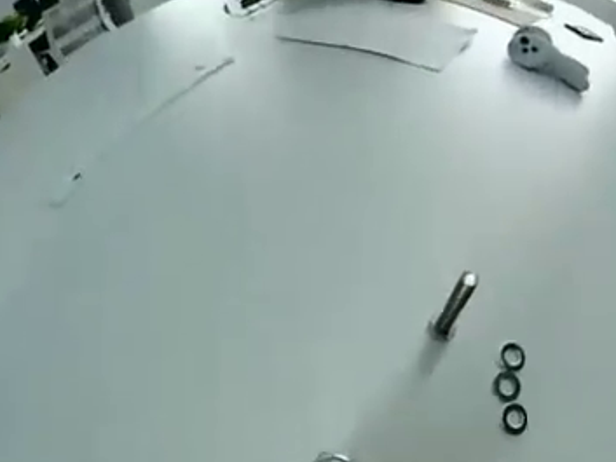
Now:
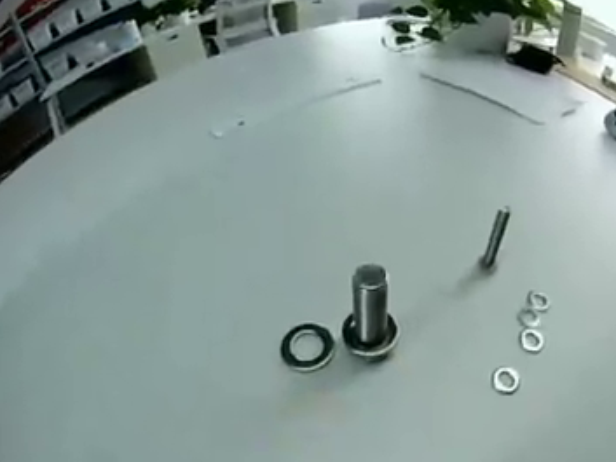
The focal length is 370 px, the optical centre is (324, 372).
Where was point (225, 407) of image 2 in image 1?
out of view
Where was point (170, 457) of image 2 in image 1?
out of view
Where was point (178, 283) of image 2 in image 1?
[83, 460]
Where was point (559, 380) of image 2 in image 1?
[549, 453]
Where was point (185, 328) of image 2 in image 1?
out of view
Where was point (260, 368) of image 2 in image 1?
out of view
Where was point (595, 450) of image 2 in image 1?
out of view
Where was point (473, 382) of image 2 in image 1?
out of view
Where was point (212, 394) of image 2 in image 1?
out of view
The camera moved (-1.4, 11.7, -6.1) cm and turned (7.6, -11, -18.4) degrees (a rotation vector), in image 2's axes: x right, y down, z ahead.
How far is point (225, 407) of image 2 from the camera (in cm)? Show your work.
Same point in image 1: out of view, so can't triangulate
Depth by eye ≈ 23.8 cm
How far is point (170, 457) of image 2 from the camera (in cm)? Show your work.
Same point in image 1: out of view, so can't triangulate
Depth by eye ≈ 22.6 cm
